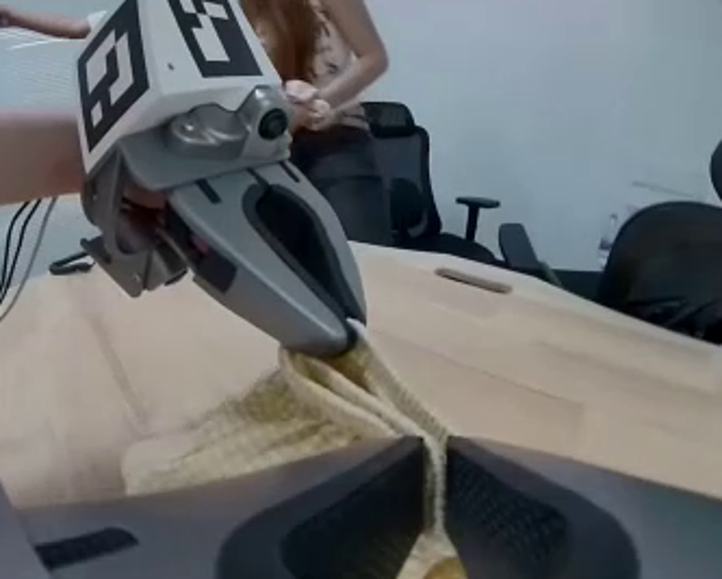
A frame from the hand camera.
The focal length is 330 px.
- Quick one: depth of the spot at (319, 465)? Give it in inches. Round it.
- 3 inches
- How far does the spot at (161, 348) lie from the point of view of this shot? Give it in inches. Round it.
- 14 inches
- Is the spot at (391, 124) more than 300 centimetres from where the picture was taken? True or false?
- false
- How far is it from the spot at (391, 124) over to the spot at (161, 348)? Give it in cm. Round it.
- 146 centimetres
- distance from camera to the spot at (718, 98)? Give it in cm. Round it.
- 76 centimetres
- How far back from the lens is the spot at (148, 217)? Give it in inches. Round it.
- 6 inches
